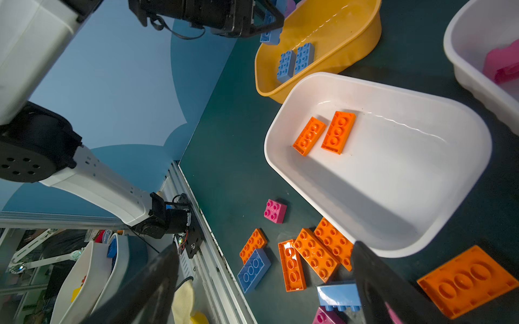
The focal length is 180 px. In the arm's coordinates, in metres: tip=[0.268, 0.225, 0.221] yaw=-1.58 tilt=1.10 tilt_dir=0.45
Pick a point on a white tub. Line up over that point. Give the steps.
White tub: pixel (388, 190)
Spot straight below the gripper: (366, 247)
Gap right in the picture: about 0.041 m
Gap up in the picture: about 0.063 m
Picture right, in the arm's axes = (cos(yaw), sin(yaw)) = (cos(-1.58), sin(-1.58)) = (-0.009, -1.000)
Picture up, in the arm's axes = (-sin(yaw), cos(yaw)) = (1.000, -0.009)
Move = gap right * picture right + gap up * picture up = 0.041 * (-0.009, -1.000) + 0.063 * (1.000, -0.009) = (0.063, -0.042) m
Target = tip + move = (0.268, 0.225) + (0.063, -0.042) = (0.331, 0.183) m
Length of the move = sqrt(0.063^2 + (-0.042)^2) = 0.076 m
Already lined up (within 0.02 m)? 0.076 >= 0.02, so no
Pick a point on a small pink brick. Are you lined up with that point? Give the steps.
Small pink brick: pixel (274, 212)
Spot straight below the gripper: (366, 247)
Gap right in the picture: about -0.136 m
Gap up in the picture: about 0.055 m
Picture right, in the arm's axes = (cos(yaw), sin(yaw)) = (cos(-1.58), sin(-1.58)) = (-0.009, -1.000)
Picture up, in the arm's axes = (-sin(yaw), cos(yaw)) = (1.000, -0.009)
Move = gap right * picture right + gap up * picture up = -0.136 * (-0.009, -1.000) + 0.055 * (1.000, -0.009) = (0.056, 0.136) m
Target = tip + move = (0.268, 0.225) + (0.056, 0.136) = (0.324, 0.361) m
Length of the move = sqrt(0.056^2 + 0.136^2) = 0.147 m
Lined up (within 0.02 m)? 0.147 >= 0.02, so no
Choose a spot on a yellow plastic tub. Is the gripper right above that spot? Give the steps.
Yellow plastic tub: pixel (339, 25)
Spot straight below the gripper: (366, 247)
Gap right in the picture: about 0.045 m (measured parallel to the ground, though from here the point appears left of the landing spot)
Gap up in the picture: about 0.379 m
Picture right, in the arm's axes = (cos(yaw), sin(yaw)) = (cos(-1.58), sin(-1.58)) = (-0.009, -1.000)
Picture up, in the arm's axes = (-sin(yaw), cos(yaw)) = (1.000, -0.009)
Move = gap right * picture right + gap up * picture up = 0.045 * (-0.009, -1.000) + 0.379 * (1.000, -0.009) = (0.379, -0.048) m
Target = tip + move = (0.268, 0.225) + (0.379, -0.048) = (0.647, 0.177) m
Length of the move = sqrt(0.379^2 + (-0.048)^2) = 0.382 m
Lined up (within 0.02 m)? 0.382 >= 0.02, so no
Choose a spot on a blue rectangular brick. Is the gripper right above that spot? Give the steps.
Blue rectangular brick: pixel (251, 273)
Spot straight below the gripper: (366, 247)
Gap right in the picture: about -0.193 m
Gap up in the picture: about -0.039 m
Picture right, in the arm's axes = (cos(yaw), sin(yaw)) = (cos(-1.58), sin(-1.58)) = (-0.009, -1.000)
Picture up, in the arm's axes = (-sin(yaw), cos(yaw)) = (1.000, -0.009)
Move = gap right * picture right + gap up * picture up = -0.193 * (-0.009, -1.000) + (-0.039) * (1.000, -0.009) = (-0.037, 0.193) m
Target = tip + move = (0.268, 0.225) + (-0.037, 0.193) = (0.231, 0.418) m
Length of the move = sqrt((-0.037)^2 + 0.193^2) = 0.197 m
Lined up (within 0.02 m)? 0.197 >= 0.02, so no
